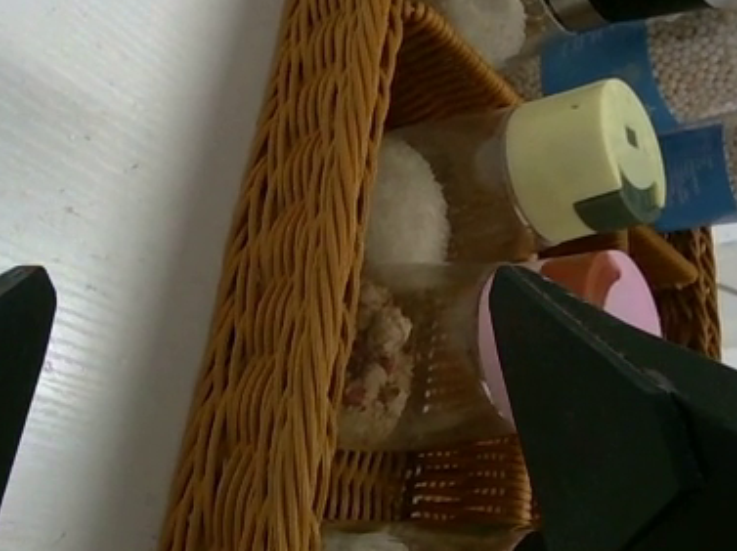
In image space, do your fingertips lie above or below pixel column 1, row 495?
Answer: above
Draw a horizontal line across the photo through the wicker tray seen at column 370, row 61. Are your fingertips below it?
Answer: yes
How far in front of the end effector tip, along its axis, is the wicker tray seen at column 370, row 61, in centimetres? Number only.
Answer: 10.4
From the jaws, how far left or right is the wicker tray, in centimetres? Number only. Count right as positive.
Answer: 2.9
